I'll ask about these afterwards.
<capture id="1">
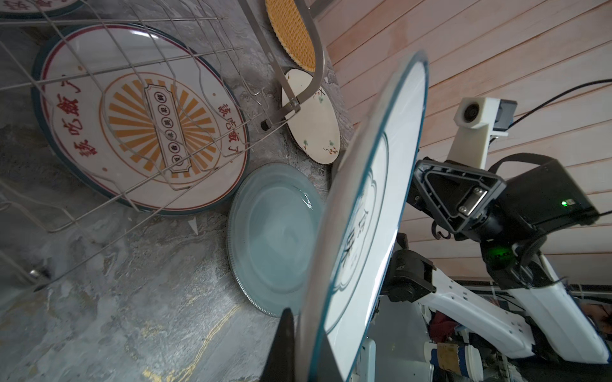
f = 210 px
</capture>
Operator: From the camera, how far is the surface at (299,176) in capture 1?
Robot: Maybe 15.2 inches.
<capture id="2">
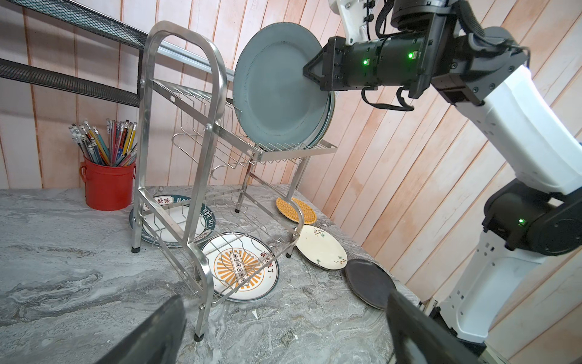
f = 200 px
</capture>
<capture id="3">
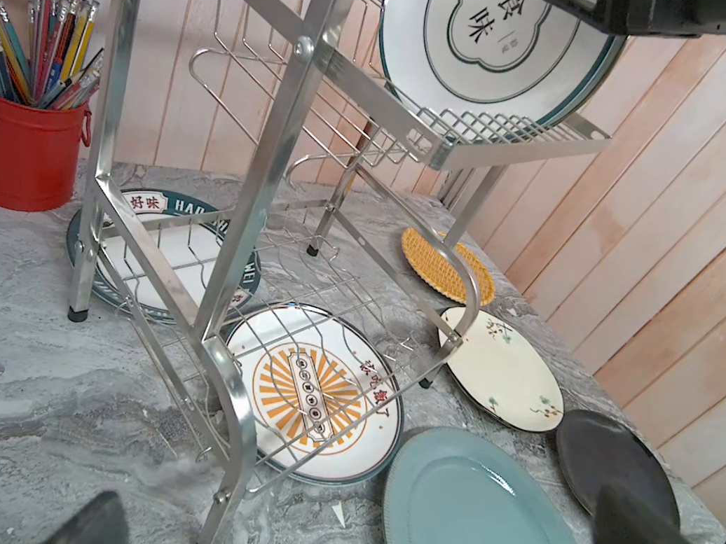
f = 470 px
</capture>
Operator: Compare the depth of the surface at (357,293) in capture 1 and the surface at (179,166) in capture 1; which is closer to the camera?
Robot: Pretty sure it's the surface at (357,293) in capture 1.
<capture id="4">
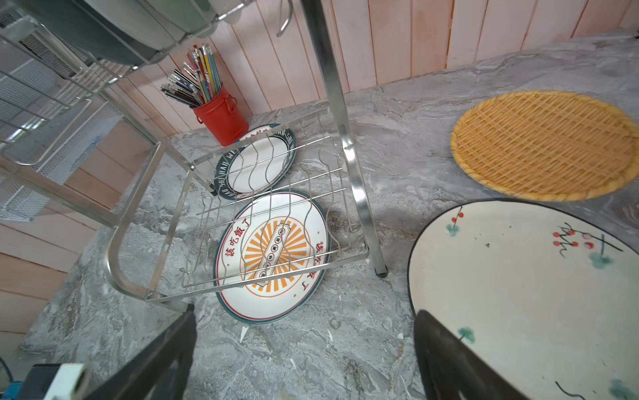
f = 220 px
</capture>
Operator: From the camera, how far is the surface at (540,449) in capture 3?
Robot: Looks like 23.6 inches.
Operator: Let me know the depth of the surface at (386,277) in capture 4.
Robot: About 11.1 inches from the camera.
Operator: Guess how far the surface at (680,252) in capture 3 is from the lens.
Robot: 29.7 inches.
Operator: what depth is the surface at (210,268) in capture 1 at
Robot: Close to 10.3 inches.
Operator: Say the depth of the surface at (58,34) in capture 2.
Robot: 16.4 inches.
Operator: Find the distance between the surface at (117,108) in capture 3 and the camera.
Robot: About 13.1 inches from the camera.
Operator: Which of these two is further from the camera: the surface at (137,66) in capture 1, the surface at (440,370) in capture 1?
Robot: The surface at (440,370) in capture 1, it's more distant.
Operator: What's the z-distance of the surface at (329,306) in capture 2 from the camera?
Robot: 20.1 inches.
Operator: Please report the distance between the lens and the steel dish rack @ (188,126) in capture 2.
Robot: Roughly 26.1 inches from the viewpoint.
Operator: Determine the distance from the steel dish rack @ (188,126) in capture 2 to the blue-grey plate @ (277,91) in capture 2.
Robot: My estimate is 14.9 inches.
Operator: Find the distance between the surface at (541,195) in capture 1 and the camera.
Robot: It's 9.5 inches away.
